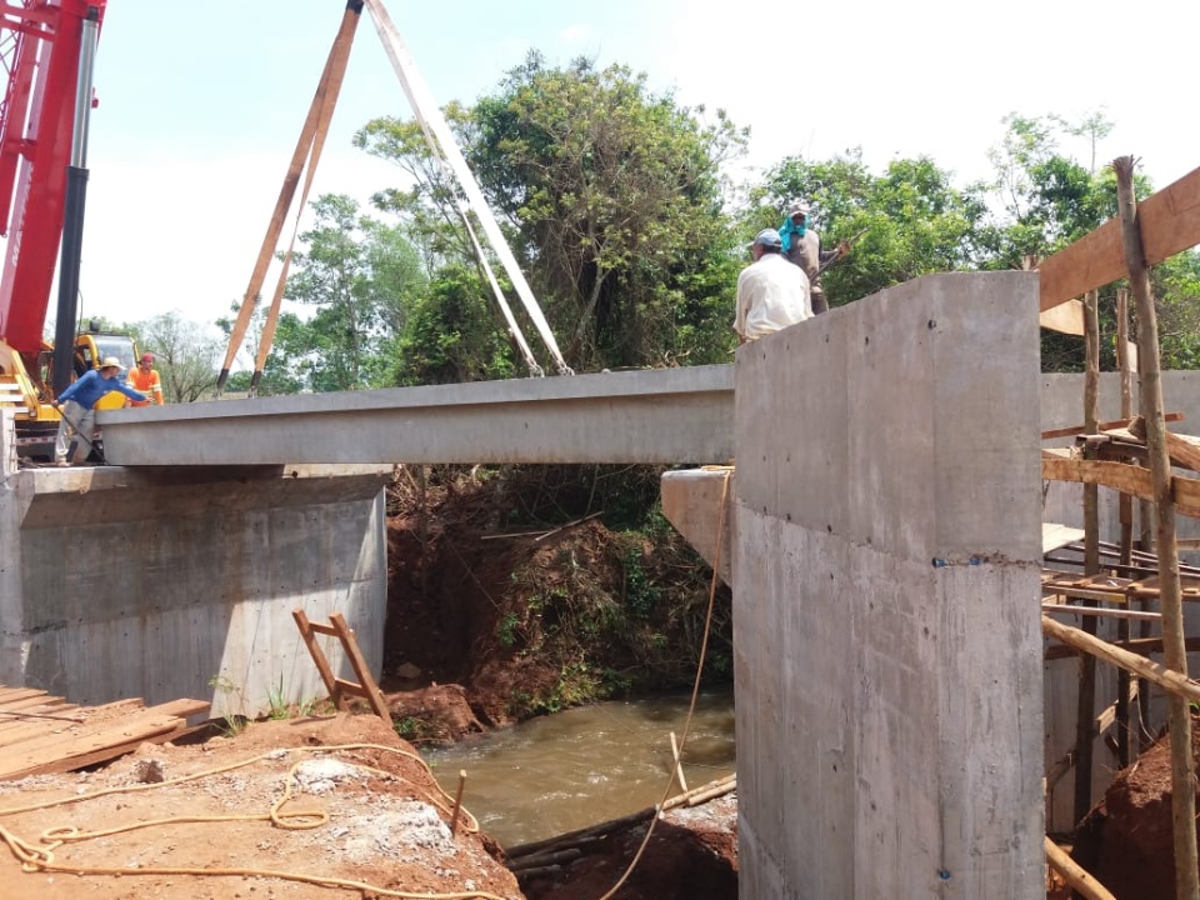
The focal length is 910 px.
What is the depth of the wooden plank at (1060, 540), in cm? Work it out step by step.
Endpoints: (1042, 537), (1084, 537)
Real size ≈ 33.0 cm
Size in pixels = 1084 − 1042 = 42 px
Distance = focal length × real size ÷ size in pixels = 910 × 33.0 ÷ 42 = 715.0 cm
